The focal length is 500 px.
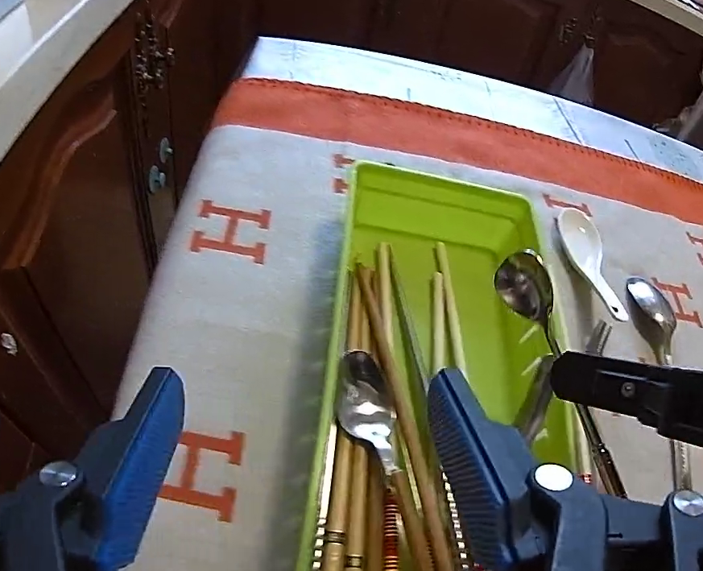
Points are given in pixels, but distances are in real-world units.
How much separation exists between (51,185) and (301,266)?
0.723ft

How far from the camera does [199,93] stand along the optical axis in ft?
2.524

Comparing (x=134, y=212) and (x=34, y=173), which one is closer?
(x=34, y=173)

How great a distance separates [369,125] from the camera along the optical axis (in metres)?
0.394

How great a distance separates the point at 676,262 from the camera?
1.228ft

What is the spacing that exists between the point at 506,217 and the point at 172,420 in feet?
0.846

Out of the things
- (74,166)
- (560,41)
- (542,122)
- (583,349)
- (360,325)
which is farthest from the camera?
(560,41)

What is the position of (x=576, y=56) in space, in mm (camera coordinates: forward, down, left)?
(891, -469, -490)

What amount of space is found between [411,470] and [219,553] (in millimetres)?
96

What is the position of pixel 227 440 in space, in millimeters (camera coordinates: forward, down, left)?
(224, 75, 58)

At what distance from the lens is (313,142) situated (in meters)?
0.367

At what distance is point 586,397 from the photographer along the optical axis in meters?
0.167

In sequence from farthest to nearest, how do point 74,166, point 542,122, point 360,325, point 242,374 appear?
point 542,122, point 74,166, point 360,325, point 242,374

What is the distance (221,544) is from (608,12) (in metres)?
1.081

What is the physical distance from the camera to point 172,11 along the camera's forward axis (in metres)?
0.554

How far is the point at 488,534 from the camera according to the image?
0.257ft

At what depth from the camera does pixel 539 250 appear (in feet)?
0.912

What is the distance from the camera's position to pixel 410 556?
0.198 m

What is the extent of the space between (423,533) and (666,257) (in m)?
0.328

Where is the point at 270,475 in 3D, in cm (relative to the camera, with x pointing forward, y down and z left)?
(21.8, 8.9, 3.6)

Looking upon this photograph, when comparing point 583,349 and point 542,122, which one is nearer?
point 583,349

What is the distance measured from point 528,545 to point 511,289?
154 millimetres

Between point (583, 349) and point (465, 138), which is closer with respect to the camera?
point (583, 349)
